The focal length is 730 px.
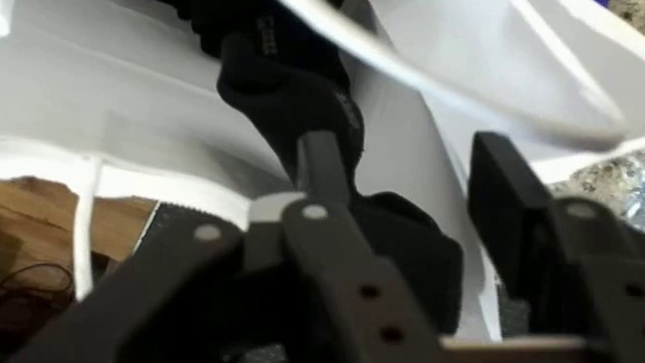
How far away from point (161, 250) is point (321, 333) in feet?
0.10

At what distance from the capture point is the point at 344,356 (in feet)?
0.29

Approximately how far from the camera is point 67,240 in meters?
1.57

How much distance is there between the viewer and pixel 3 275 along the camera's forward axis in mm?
1587

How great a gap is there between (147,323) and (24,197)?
5.015 ft

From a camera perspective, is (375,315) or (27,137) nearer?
(375,315)

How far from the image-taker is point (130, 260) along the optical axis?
0.11 metres

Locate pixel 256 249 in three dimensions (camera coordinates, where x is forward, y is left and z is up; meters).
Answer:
(0.125, 0.011, -0.011)

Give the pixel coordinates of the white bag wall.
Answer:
(116, 73)

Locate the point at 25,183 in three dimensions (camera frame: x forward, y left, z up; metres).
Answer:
(1.489, 0.616, -0.005)

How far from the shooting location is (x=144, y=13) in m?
0.43

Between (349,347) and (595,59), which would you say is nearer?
(349,347)

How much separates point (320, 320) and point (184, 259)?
0.02 m

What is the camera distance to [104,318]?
9.9cm

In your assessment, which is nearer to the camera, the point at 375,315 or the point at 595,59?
the point at 375,315

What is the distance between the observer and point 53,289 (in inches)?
64.03

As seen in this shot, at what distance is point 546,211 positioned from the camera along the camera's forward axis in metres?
0.13

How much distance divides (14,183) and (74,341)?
1.52m
